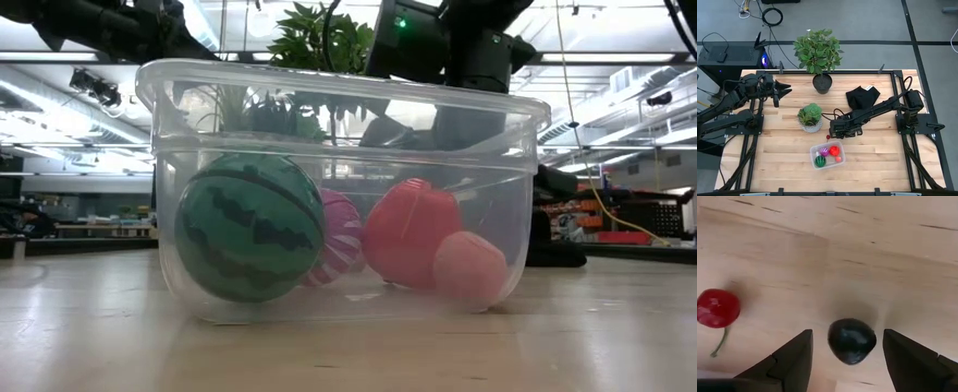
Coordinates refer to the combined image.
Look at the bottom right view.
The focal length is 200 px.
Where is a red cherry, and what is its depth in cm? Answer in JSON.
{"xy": [717, 308], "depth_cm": 11.2}
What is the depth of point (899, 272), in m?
0.099
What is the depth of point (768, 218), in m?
0.101
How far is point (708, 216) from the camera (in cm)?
10.8
